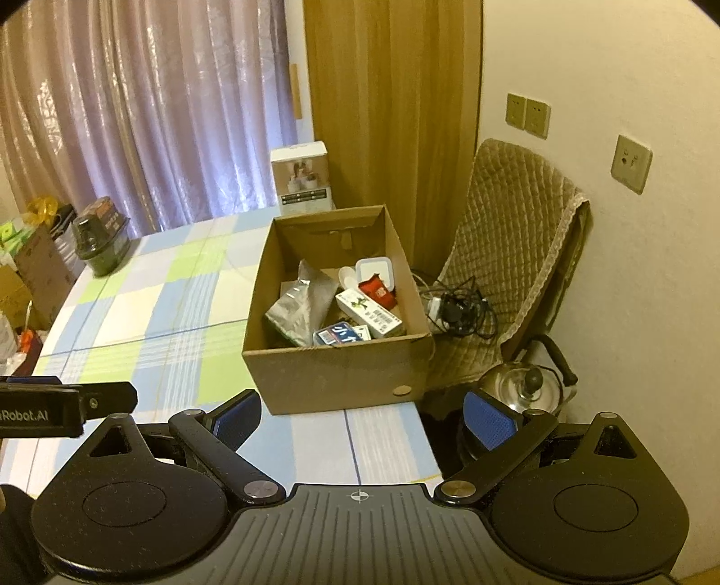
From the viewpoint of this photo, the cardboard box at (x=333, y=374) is 395 mm away.
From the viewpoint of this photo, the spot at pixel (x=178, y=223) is 1666 mm away.
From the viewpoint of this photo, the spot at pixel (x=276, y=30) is 1141 mm away.
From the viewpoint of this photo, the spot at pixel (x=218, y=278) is 693 mm away.
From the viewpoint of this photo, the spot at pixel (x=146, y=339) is 572 mm away.
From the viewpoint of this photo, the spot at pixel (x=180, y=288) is 680 mm away.
